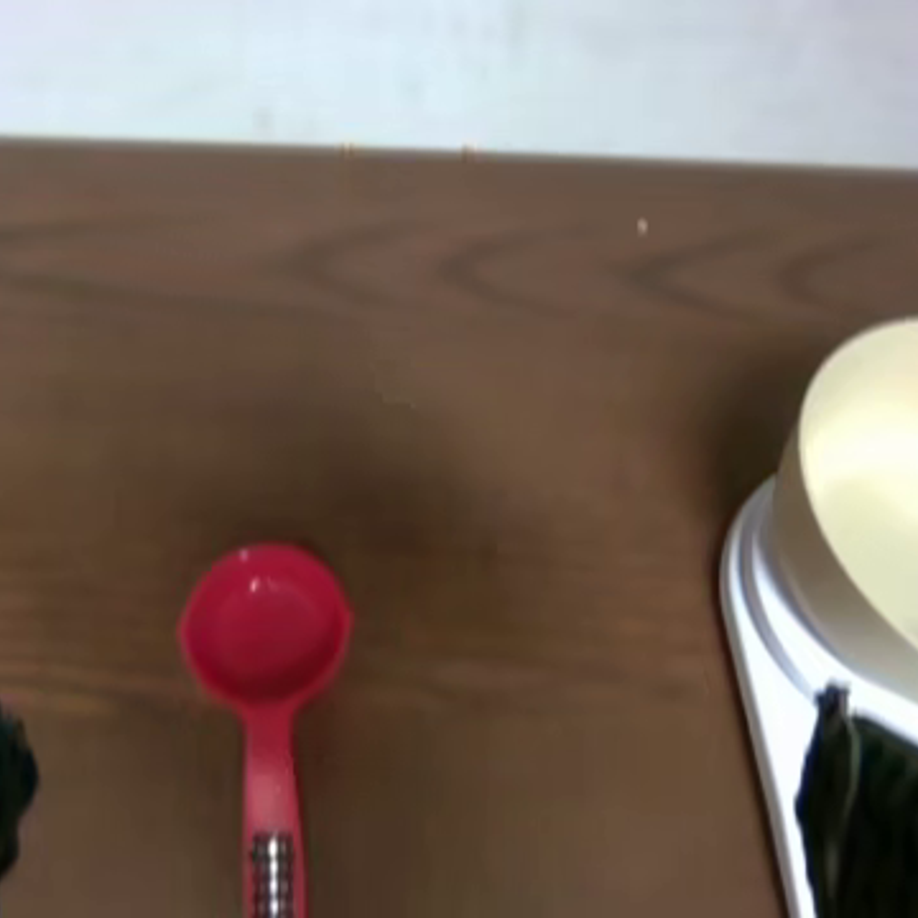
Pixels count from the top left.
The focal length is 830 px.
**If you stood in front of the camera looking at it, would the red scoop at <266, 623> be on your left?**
no

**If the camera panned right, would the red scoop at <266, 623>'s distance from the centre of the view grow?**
yes

